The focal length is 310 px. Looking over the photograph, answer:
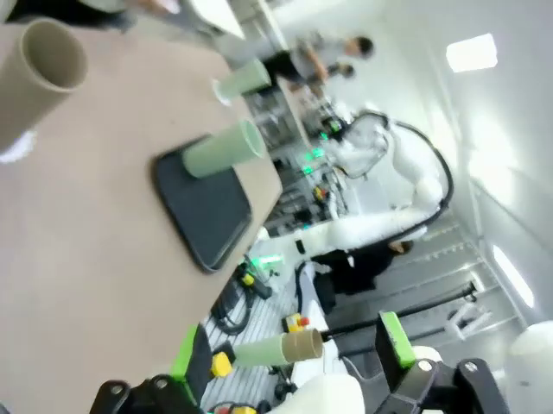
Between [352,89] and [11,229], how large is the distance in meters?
5.635

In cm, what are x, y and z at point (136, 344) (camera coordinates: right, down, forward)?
(-19.8, 18.7, 38.7)

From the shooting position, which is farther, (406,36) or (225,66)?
(406,36)

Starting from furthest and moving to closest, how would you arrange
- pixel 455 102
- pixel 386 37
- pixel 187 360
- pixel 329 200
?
pixel 386 37 > pixel 455 102 > pixel 329 200 > pixel 187 360

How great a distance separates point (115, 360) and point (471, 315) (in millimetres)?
1514

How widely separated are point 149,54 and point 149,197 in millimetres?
372

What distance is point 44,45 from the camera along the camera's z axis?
0.222 m

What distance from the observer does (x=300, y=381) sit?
37.82 inches

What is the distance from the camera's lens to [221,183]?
0.786 m

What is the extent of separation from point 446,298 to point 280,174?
2.299m

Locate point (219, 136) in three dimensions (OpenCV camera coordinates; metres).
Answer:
(-0.115, -0.154, 0.622)

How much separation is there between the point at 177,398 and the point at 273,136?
414.2 centimetres

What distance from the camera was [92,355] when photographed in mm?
314

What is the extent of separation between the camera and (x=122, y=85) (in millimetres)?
522

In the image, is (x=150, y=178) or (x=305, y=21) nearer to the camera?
(x=150, y=178)

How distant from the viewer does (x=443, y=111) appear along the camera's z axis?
4.018 metres

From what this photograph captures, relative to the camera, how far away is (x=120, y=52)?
53.7 cm

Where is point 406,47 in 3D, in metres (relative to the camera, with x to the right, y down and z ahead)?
(2.131, -2.698, 4.369)

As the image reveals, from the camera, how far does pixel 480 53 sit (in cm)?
240.9

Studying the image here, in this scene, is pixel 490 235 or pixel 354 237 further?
pixel 490 235

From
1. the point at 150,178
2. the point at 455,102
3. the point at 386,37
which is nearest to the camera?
the point at 150,178

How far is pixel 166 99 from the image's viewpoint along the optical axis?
66.1 cm

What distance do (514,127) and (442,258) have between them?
241.7 centimetres
